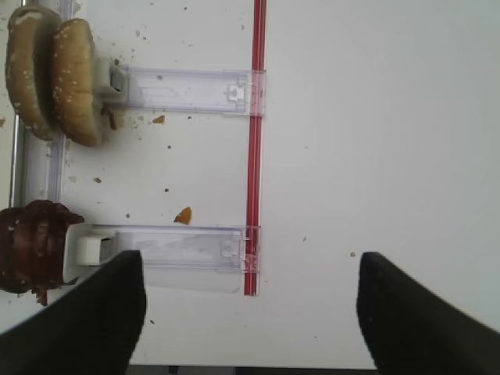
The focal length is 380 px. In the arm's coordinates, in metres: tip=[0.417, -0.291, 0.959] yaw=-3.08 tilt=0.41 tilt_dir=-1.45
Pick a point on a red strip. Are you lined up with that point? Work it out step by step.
Red strip: at (261, 33)
Where the gripper would land: (256, 222)
Offset right in the picture ≈ 0.003 m
Offset up in the picture ≈ 0.161 m
Picture right, in the arm's axes = (cos(yaw), sin(yaw)) = (cos(-3.08), sin(-3.08)) = (-0.998, -0.062)
Picture up, in the arm's axes = (-sin(yaw), cos(yaw)) = (0.062, -0.998)
Move = offset right · picture right + offset up · picture up = 0.003 · (-0.998, -0.062) + 0.161 · (0.062, -0.998) = (0.007, -0.161) m
Goal = tip + move = (0.417, -0.291) + (0.007, -0.161) = (0.424, -0.452) m
Length of the move = √(0.007² + (-0.161)²) = 0.161 m
Lined up (within 0.02 m)? 0.161 ≥ 0.02, so no
